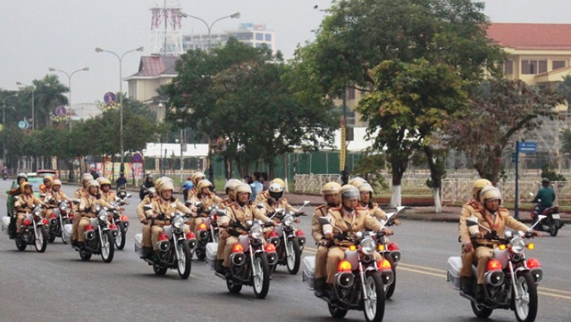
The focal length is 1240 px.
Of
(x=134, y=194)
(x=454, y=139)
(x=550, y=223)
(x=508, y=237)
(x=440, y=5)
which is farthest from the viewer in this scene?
(x=134, y=194)

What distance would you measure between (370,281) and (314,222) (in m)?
1.50

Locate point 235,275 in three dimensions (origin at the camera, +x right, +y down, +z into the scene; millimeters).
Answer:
(-642, 1474, 15922)

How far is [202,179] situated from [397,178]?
80.2ft

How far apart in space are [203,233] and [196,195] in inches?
55.9

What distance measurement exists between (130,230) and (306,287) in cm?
1658

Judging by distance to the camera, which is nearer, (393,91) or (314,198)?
(393,91)

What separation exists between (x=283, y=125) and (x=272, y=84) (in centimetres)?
239

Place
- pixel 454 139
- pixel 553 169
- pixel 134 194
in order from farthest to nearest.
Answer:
pixel 134 194
pixel 553 169
pixel 454 139

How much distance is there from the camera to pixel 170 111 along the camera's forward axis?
2776 inches

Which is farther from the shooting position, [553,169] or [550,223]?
[553,169]

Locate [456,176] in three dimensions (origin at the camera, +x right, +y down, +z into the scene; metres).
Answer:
(8.65, 0.79, 62.59)

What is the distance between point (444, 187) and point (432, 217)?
32.0 feet

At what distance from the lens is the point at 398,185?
46781 mm

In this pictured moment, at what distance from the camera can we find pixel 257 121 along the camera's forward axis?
61094mm

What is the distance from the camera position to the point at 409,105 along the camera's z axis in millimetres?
44531

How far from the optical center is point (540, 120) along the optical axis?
4134cm

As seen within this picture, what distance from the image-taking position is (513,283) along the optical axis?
1247 centimetres

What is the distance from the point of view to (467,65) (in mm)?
47781

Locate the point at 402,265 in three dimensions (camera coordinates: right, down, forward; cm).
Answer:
(199, 177, 2111)

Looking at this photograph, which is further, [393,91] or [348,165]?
[348,165]

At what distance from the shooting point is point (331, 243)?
13.4 metres

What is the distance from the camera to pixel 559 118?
4109 centimetres
